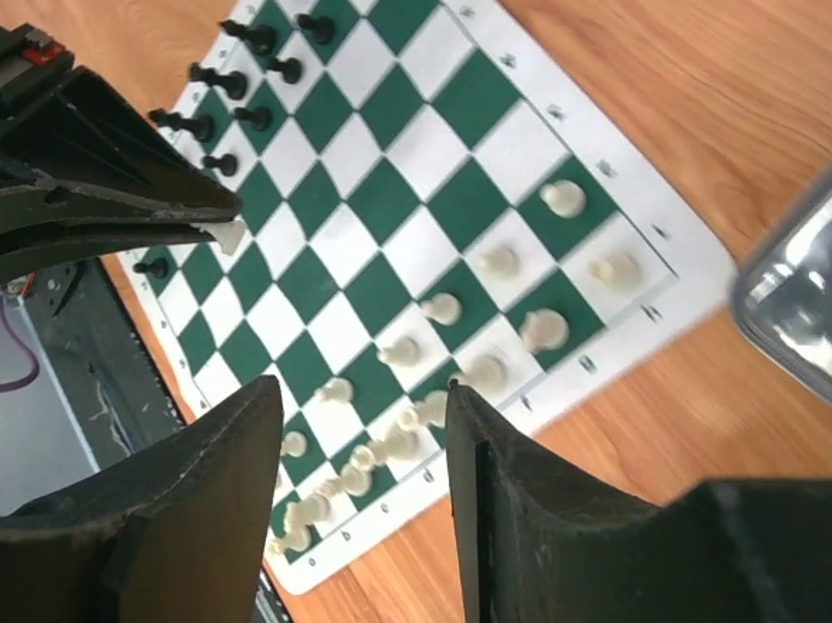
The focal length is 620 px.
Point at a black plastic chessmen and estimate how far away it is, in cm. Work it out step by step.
Position in the image: (259, 36)
Endpoints: (227, 35), (273, 41)
Span in pixels = sqrt((273 - 227)**2 + (41 - 35)**2) = 46 px
Actual span ~ 2.8 cm
Distance from the camera = focal length * actual span / span in pixels = 620 * 2.8 / 46 = 37.7 cm
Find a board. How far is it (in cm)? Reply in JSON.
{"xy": [435, 119], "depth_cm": 32.5}
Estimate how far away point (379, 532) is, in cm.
35.8
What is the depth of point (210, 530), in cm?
8.7
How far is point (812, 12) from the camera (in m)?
0.230
